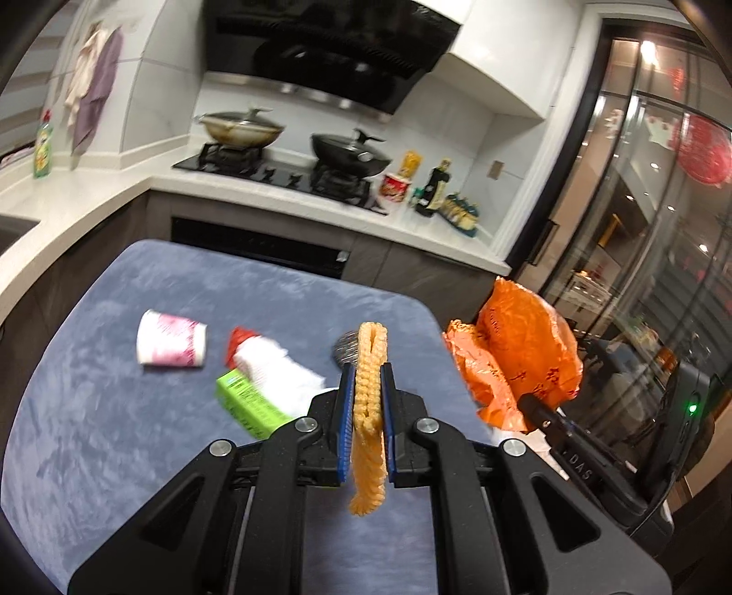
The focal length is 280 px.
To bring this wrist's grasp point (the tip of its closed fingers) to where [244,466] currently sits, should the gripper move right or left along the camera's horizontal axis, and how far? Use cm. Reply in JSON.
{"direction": "left", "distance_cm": 3.1}

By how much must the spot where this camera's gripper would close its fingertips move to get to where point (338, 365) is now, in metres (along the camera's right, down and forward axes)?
(-0.042, 0.067, 0.281)

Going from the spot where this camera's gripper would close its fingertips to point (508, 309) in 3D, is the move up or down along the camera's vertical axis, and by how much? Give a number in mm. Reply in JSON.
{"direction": "up", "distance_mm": 24}

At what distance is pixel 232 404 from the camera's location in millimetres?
266

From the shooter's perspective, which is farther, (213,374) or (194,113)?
(194,113)

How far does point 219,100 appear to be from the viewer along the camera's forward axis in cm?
91.9

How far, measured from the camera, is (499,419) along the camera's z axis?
0.167 metres

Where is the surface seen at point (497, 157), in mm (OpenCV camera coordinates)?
(640, -683, 1153)

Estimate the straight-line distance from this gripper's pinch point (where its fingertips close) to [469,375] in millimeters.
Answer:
97

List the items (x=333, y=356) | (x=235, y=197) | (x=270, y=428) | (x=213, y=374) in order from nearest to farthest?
(x=270, y=428) → (x=213, y=374) → (x=333, y=356) → (x=235, y=197)

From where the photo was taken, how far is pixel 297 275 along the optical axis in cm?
56.6

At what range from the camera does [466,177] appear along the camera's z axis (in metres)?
1.379

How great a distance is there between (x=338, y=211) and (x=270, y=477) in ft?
2.664

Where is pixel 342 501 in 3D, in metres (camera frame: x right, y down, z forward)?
(-0.026, 0.217, 0.241)

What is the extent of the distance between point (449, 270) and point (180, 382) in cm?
91.8

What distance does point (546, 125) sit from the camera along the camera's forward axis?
0.845 meters

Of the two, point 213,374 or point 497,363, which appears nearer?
point 497,363

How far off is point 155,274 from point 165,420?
11.18 inches

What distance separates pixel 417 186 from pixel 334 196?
0.648m

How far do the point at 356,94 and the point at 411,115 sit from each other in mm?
305

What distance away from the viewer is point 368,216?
853mm

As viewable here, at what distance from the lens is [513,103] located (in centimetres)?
88.6

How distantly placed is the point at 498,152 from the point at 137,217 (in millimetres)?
1509

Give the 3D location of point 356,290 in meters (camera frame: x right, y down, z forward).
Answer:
(-0.022, -0.014, 0.604)

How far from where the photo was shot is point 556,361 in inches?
6.91

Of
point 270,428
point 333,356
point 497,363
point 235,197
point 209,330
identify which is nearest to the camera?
point 497,363
